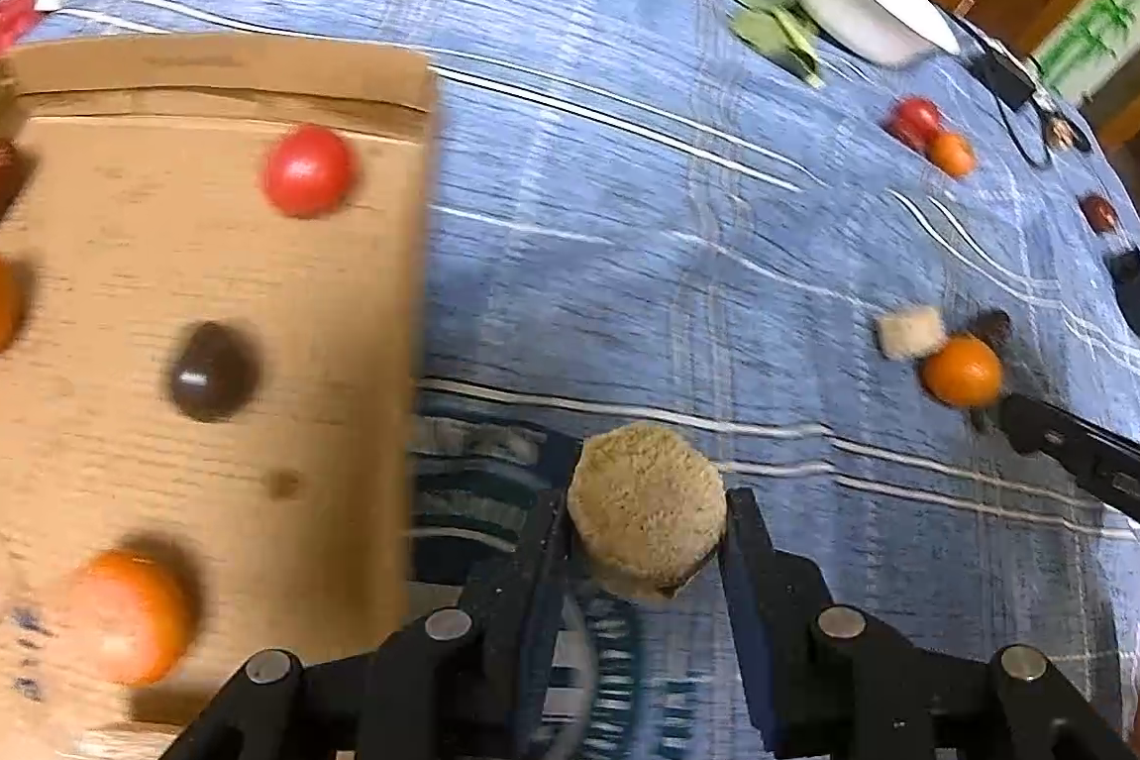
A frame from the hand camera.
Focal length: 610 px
Question: Does a 1.6 cm opening suffice to grasp the round tan fruit seen at x=648, y=510 across its width?
Answer: No.

Question: How far apart are the cardboard tray seen at x=153, y=77 and the round tan fruit seen at x=648, y=510 in real space, point to point (cm)? Round it. Number only.
Answer: 23

Question: Of the round tan fruit seen at x=648, y=510 and the cardboard tray seen at x=153, y=77, which is a longer way from the camera?
Answer: cardboard tray

